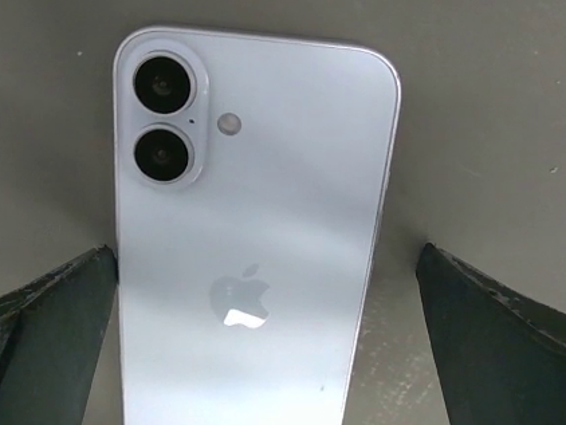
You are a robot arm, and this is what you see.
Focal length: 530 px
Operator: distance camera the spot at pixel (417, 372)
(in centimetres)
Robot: 16.8
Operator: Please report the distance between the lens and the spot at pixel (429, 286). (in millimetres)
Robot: 139
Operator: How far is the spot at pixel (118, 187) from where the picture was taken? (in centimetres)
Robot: 14.4
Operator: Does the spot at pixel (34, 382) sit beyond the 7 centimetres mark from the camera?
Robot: yes
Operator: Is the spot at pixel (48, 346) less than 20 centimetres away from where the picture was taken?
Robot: yes
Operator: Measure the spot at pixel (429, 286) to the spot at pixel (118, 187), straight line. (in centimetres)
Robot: 8.8
